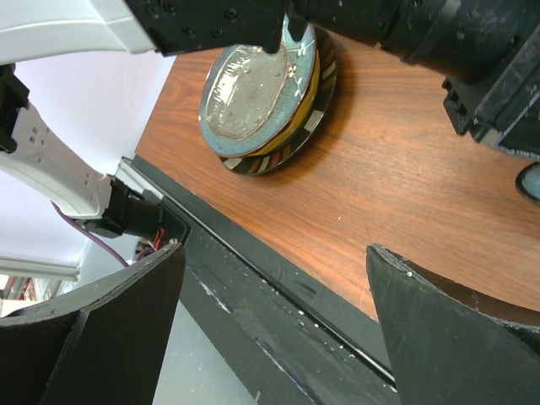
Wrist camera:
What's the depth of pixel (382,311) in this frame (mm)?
125 mm
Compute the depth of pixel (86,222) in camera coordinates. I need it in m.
0.484 m
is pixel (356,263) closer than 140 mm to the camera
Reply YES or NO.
NO
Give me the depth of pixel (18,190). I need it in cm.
69.2 cm
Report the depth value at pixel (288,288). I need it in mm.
381 mm
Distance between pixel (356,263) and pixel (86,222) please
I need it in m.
0.392 m
